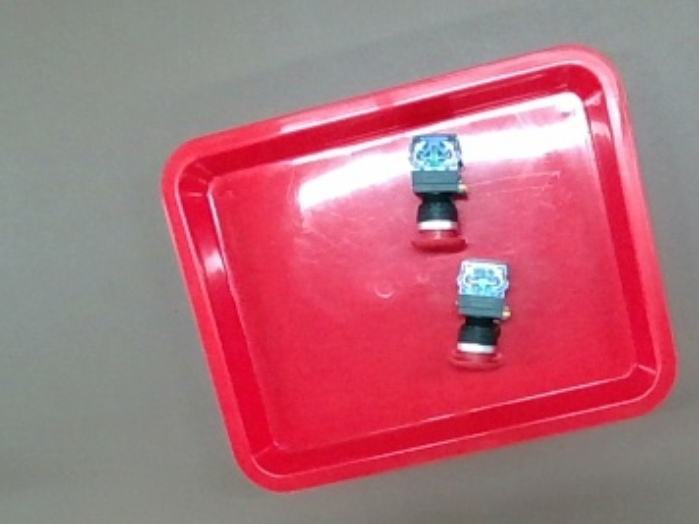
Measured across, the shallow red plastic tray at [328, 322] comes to 33 centimetres.
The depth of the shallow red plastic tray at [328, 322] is 58 centimetres.
